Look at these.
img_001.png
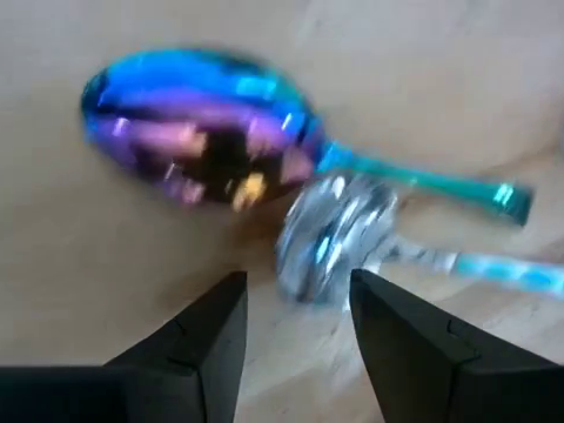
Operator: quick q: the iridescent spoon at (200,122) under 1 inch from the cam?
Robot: No.
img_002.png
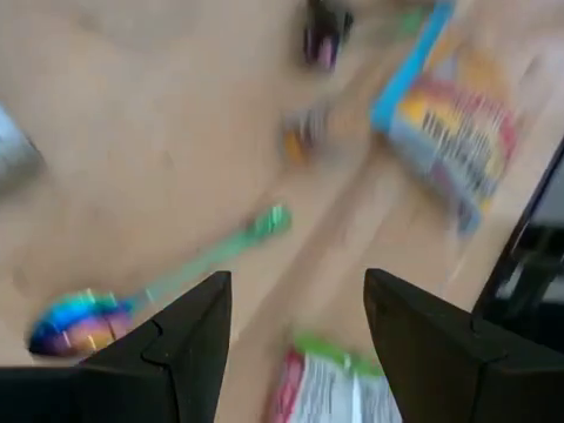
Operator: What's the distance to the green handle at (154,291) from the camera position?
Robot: 8.9 inches.
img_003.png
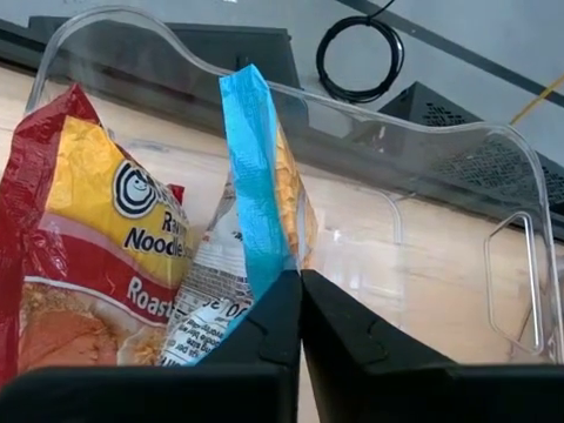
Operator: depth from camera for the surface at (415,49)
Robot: 62.7 inches.
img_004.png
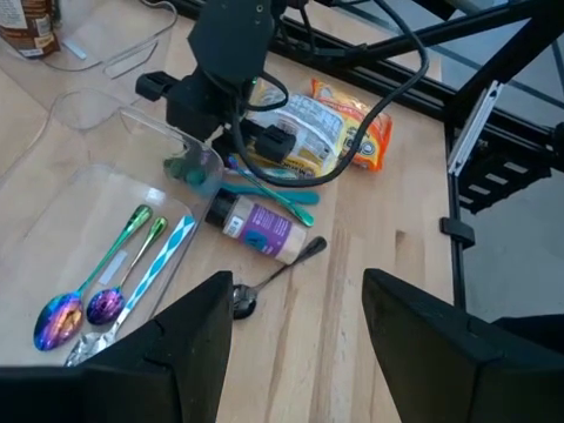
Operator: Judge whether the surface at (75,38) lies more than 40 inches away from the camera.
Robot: No.
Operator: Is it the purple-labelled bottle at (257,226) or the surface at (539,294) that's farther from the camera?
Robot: The surface at (539,294).
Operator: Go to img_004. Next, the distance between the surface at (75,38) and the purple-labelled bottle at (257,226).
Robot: 14.2 inches.
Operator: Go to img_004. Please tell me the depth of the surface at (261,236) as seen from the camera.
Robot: 16.4 inches.
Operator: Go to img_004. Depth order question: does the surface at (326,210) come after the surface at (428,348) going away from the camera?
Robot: Yes.
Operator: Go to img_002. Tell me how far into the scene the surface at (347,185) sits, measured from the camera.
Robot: 11.6 inches.
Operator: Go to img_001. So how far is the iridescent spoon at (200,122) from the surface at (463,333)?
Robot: 2.6 inches.
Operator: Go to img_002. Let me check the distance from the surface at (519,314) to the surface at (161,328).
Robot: 15.4 inches.
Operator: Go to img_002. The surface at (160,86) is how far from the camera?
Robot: 8.9 inches.
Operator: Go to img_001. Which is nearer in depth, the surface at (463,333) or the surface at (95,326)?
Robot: The surface at (463,333).
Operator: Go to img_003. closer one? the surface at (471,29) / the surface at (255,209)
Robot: The surface at (255,209).
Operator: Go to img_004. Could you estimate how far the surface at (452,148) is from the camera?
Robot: 25.8 inches.
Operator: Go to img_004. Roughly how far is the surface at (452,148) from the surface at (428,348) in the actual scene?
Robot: 25.6 inches.
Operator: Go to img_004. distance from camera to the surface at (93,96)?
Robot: 18.3 inches.
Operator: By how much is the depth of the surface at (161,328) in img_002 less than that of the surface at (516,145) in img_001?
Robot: 3.3 inches.
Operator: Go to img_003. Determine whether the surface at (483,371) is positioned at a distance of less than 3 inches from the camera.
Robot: Yes.
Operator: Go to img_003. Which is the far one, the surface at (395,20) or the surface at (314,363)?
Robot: The surface at (395,20).
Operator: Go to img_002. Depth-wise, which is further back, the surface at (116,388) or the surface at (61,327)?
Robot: The surface at (61,327).
